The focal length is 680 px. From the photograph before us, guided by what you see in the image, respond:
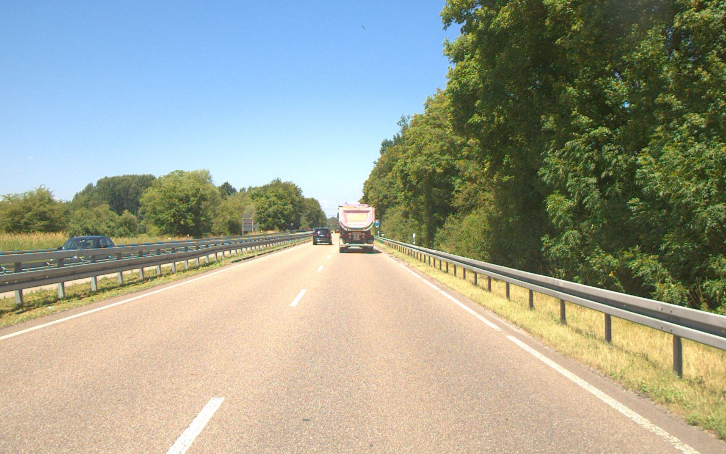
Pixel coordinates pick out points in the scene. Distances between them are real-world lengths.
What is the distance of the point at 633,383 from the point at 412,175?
4835cm

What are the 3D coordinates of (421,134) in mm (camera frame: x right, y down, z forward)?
(4360, -6572, 50676)

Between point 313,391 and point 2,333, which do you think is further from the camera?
point 2,333

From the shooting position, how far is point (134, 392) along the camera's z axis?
21.3 ft

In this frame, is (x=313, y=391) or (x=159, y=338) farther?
(x=159, y=338)

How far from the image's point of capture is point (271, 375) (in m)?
7.35

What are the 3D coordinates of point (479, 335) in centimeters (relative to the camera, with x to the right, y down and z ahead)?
(177, 157, 1036)

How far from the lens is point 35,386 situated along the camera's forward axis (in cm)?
679

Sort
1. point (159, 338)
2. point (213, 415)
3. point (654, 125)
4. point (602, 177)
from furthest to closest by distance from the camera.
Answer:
point (602, 177) > point (654, 125) > point (159, 338) > point (213, 415)

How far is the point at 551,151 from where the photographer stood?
20.8m

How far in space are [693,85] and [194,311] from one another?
10317 millimetres

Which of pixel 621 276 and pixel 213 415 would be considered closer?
pixel 213 415

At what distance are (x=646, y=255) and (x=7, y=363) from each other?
1101cm

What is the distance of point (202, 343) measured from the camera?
946 cm

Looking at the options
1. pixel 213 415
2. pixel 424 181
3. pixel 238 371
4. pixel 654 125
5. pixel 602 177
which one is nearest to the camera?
pixel 213 415

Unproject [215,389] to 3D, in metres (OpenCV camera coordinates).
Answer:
(-1.43, 1.50, 6.62)

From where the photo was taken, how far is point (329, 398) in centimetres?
637

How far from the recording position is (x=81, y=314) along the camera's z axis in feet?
41.0

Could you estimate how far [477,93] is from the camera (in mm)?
23446

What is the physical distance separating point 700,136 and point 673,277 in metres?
2.61

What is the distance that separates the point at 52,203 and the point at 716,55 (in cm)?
5975

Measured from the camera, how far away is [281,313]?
1303 cm

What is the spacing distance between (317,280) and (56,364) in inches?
541
